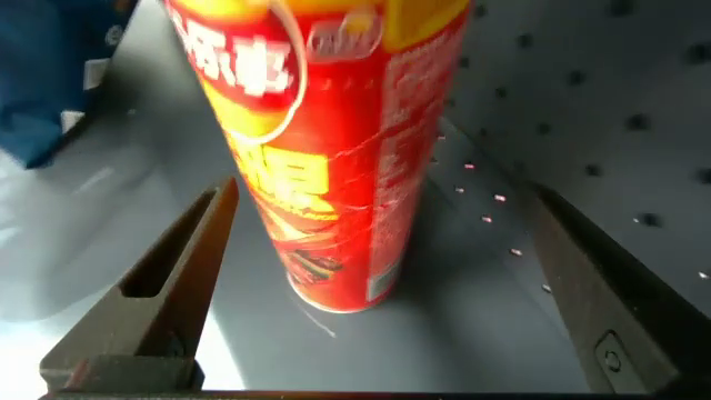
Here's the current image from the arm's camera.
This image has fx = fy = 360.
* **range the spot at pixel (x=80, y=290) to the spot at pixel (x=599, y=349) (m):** 0.258
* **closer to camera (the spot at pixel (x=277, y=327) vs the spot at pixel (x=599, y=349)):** spot at pixel (x=599, y=349)
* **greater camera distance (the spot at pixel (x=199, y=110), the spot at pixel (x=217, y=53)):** spot at pixel (x=199, y=110)
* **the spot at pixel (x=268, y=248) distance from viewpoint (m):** 0.233
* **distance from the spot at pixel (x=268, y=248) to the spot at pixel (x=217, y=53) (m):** 0.176
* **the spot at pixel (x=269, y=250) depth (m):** 0.232
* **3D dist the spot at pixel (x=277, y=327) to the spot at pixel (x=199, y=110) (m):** 0.187
